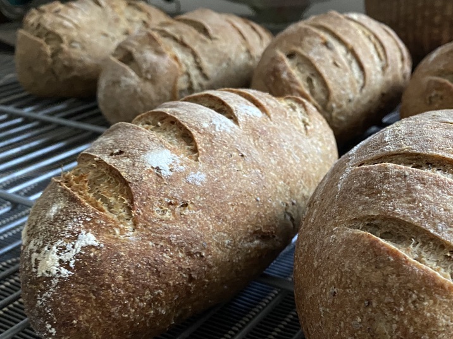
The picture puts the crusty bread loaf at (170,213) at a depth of 35.9 cm.
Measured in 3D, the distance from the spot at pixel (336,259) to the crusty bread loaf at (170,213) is 9.3 cm.
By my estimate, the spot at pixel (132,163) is 36.8 cm from the camera.
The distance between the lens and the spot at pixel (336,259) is 31.7 cm.
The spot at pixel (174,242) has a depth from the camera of 35.6 cm.
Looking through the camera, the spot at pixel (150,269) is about 34.8 cm away.
